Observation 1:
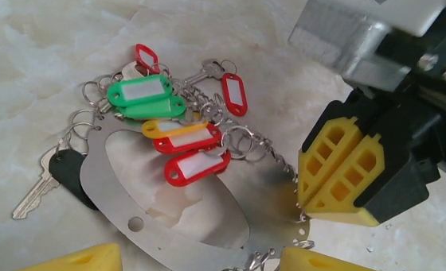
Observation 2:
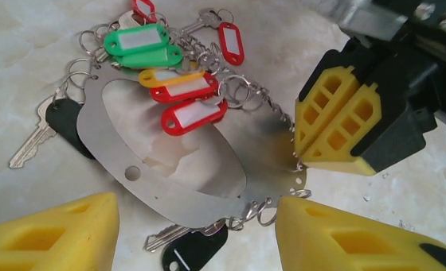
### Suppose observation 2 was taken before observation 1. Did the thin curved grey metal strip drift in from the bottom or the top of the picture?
The top

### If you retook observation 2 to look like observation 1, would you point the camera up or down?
Up

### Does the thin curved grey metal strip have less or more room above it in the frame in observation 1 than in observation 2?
More

